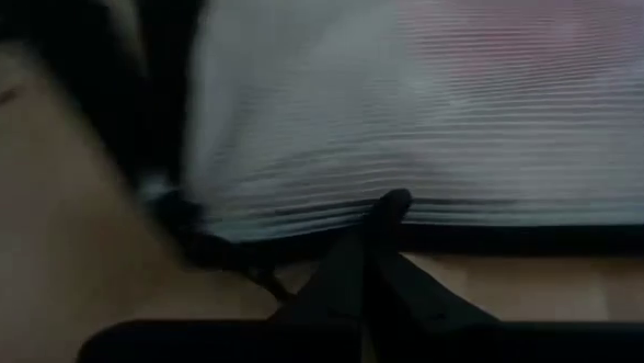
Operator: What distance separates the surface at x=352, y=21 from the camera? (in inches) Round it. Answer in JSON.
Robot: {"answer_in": 6}
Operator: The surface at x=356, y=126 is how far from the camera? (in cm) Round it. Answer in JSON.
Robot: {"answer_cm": 14}
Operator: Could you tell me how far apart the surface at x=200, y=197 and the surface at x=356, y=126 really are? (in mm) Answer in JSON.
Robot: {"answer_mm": 64}
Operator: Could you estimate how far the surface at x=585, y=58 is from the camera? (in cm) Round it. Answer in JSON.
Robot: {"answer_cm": 15}
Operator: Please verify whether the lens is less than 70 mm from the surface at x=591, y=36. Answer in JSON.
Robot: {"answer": false}
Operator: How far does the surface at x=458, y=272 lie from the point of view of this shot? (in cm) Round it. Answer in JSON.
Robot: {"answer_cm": 12}
